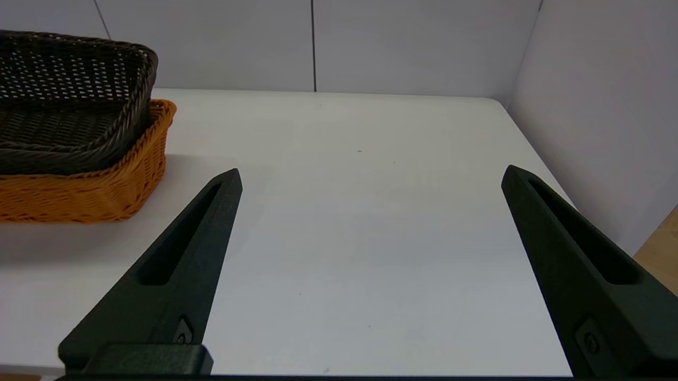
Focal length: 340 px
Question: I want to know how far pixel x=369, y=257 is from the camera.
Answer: 354 millimeters

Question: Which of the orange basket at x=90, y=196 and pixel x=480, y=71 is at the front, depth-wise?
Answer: the orange basket at x=90, y=196

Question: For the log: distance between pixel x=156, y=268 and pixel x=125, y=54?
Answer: 471 millimeters

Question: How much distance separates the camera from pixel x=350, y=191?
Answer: 438 millimeters

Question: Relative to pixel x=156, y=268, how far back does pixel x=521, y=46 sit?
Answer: 517 millimeters

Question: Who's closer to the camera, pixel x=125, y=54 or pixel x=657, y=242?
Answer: pixel x=657, y=242

